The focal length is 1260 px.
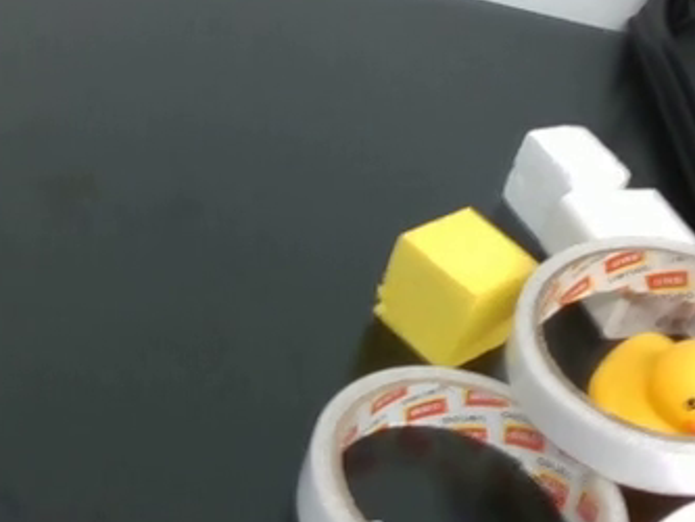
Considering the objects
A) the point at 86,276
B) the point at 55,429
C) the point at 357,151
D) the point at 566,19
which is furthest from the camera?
the point at 566,19

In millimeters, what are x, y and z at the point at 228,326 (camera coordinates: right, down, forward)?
(-40, 22, 420)

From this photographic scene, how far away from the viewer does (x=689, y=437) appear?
14.73 inches

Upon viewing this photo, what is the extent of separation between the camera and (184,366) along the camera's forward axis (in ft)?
1.31

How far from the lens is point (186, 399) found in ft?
1.27

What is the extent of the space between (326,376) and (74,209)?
0.11 metres

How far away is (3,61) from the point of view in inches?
20.20

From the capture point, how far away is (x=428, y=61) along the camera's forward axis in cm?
60.7

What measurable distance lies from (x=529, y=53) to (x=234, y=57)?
0.16m

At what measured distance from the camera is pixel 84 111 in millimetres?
500

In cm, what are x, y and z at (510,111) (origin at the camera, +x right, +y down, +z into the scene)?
(7.5, -6.9, 58.8)

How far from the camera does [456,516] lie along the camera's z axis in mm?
378

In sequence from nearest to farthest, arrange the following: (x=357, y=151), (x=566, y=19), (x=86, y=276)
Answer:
(x=86, y=276) → (x=357, y=151) → (x=566, y=19)

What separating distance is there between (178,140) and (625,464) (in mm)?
223

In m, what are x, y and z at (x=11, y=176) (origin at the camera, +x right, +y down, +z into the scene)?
(-0.122, -0.031, 0.455)

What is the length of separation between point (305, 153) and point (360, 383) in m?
0.15

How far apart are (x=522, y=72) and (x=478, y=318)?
0.24m

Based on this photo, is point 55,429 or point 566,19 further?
point 566,19

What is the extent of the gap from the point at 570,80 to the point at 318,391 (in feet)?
0.93

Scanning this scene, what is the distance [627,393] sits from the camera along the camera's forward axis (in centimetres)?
41.1

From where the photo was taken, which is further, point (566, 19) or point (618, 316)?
point (566, 19)

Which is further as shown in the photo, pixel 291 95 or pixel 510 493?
pixel 291 95

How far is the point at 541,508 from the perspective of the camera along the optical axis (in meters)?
0.39
